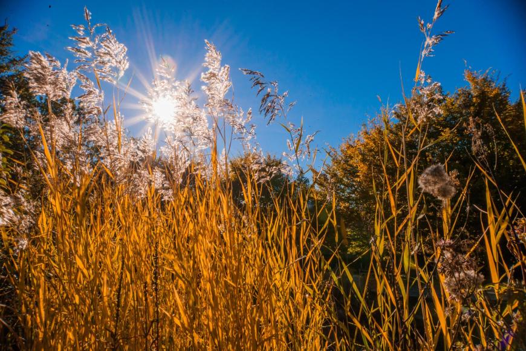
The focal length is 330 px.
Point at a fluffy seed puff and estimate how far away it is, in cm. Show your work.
Pixel: (437, 182)
Endpoints: (423, 172), (454, 195)
Size in the image = sqrt((454 - 423)^2 + (195 - 172)^2) = 39 px
Actual size ≈ 6.0 cm
Distance from the camera = focal length * actual size / size in the image = 330 * 6.0 / 39 = 50.8 cm
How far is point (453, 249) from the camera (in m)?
0.542
